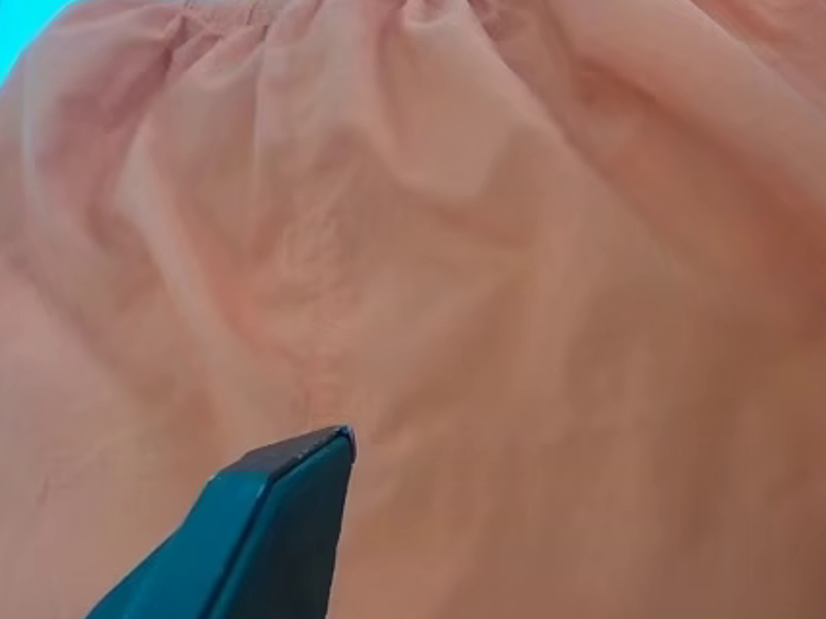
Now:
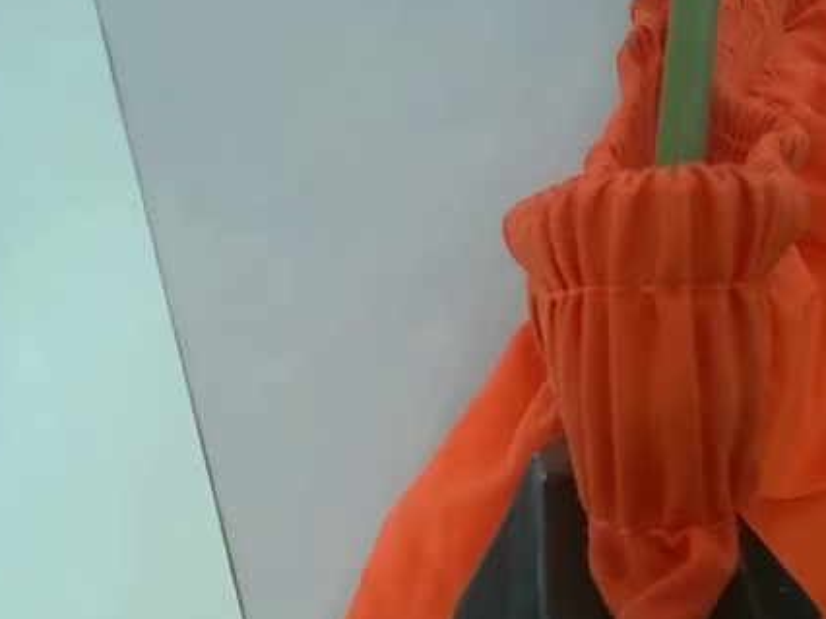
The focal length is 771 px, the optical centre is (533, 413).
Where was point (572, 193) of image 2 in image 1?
moved
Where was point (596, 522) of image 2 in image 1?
moved
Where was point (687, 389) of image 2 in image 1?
moved
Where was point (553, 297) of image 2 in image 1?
moved
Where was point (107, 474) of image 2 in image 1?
out of view
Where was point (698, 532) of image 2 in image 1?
moved
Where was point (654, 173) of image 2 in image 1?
moved
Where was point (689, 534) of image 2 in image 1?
moved
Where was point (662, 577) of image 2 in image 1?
moved
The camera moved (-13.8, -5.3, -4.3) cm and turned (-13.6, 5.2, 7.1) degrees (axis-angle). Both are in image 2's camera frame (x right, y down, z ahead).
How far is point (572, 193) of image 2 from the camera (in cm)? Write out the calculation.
Match in image 1: it moved, so can't triangulate
Depth ≈ 6.4 cm
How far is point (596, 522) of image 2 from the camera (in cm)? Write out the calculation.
Match in image 1: it moved, so can't triangulate
Depth ≈ 6.8 cm
